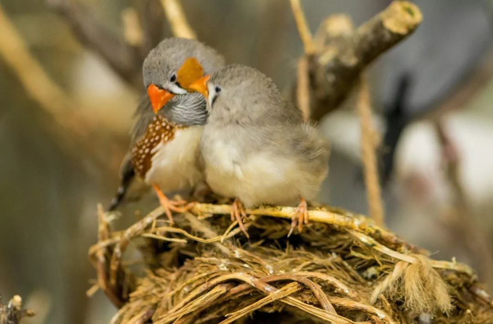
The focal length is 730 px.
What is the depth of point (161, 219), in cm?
29.9
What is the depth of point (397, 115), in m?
0.410
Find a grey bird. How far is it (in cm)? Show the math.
Location: (169, 122)
Edges: (170, 221), (186, 39)
Apparent size = sqrt((186 - 170)^2 + (221 - 39)^2) = 183 px
Actual size ≈ 7.8 cm
Distance from the camera = focal length * actual size / apparent size = 730 * 7.8 / 183 = 31.1 cm
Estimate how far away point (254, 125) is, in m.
0.281
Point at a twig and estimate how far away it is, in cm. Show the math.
Location: (342, 221)
Edges: (196, 203), (472, 270)
Apparent size = sqrt((472 - 196)^2 + (270 - 203)^2) = 284 px
Actual size ≈ 10.7 cm
Distance from the camera = focal length * actual size / apparent size = 730 * 10.7 / 284 = 27.5 cm
